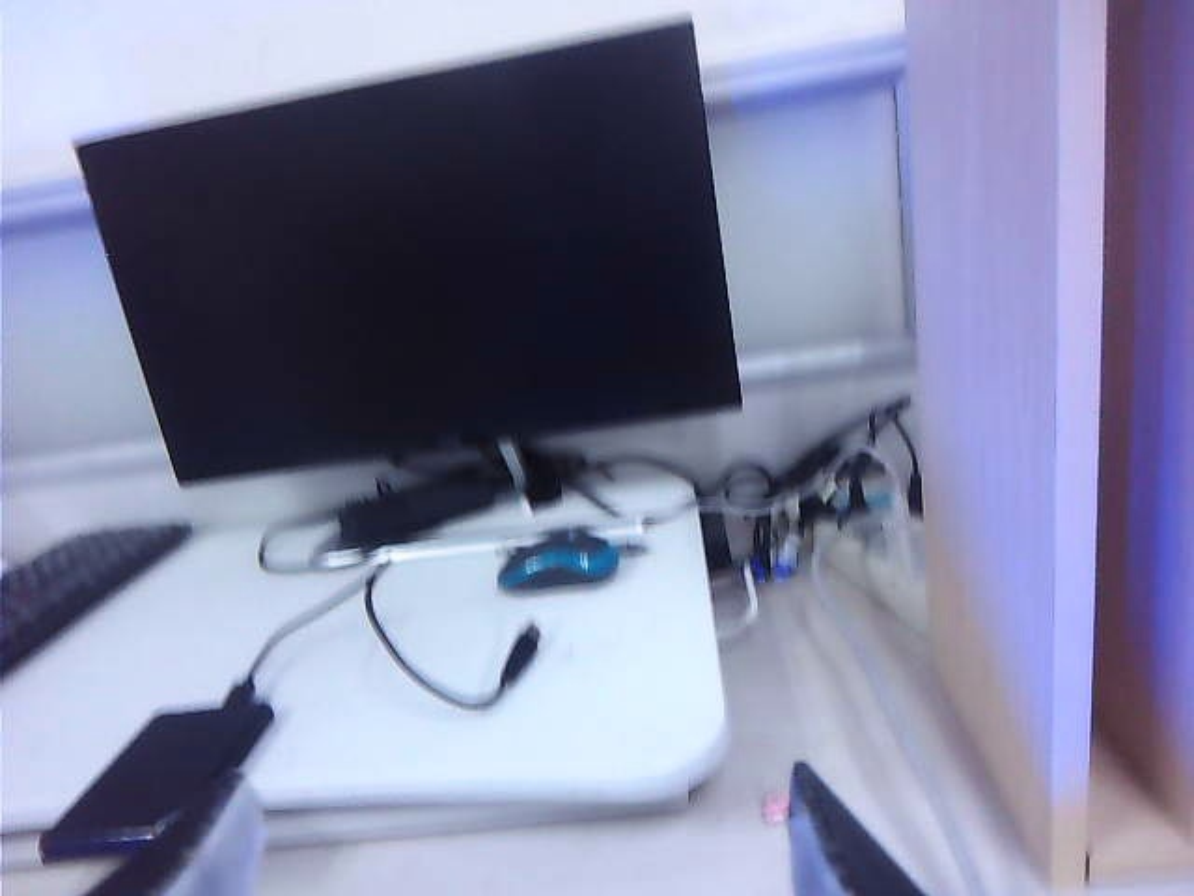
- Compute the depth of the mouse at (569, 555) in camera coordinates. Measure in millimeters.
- The mouse at (569, 555) sits about 641 millimeters away.
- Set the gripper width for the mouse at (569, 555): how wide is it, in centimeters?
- It measures about 4.3 centimeters.
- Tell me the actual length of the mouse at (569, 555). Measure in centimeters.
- Around 9.2 centimeters, longest side.
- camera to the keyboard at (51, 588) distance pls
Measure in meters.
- Its depth is about 0.770 meters.
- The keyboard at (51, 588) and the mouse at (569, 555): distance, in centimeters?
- 49.3 centimeters
